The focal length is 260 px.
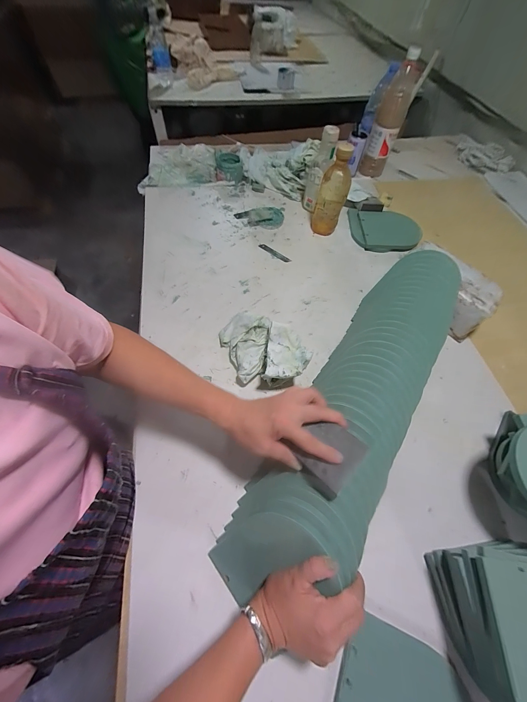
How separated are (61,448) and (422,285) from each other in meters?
0.600

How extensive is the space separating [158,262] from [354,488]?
65.2 cm

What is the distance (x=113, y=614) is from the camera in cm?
38.6

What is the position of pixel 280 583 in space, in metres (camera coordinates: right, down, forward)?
(0.020, 0.270, 0.300)

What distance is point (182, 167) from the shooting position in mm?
903

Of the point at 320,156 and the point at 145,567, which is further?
the point at 320,156

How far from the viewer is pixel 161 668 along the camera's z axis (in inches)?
12.74

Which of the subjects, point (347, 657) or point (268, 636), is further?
point (347, 657)

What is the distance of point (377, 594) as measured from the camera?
0.389 m

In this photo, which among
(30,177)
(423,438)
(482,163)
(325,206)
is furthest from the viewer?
(30,177)

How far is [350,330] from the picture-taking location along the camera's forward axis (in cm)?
57.5

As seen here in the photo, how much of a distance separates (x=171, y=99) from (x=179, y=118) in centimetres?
8.3

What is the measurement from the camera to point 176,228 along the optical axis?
0.742m

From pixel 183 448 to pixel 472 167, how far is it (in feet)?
4.928

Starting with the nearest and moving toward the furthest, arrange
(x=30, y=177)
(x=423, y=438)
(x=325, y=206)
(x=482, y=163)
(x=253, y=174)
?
1. (x=423, y=438)
2. (x=325, y=206)
3. (x=253, y=174)
4. (x=482, y=163)
5. (x=30, y=177)

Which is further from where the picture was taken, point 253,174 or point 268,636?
point 253,174

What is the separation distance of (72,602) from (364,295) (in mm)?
698

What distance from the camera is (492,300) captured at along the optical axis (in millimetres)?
541

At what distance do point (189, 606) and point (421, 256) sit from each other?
2.414ft

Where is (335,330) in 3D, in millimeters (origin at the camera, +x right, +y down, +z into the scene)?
(165, -46, 596)

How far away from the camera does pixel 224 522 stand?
16.31 inches

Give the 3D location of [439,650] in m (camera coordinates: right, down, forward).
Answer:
(0.241, 0.412, 0.355)

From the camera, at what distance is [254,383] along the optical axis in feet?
1.736
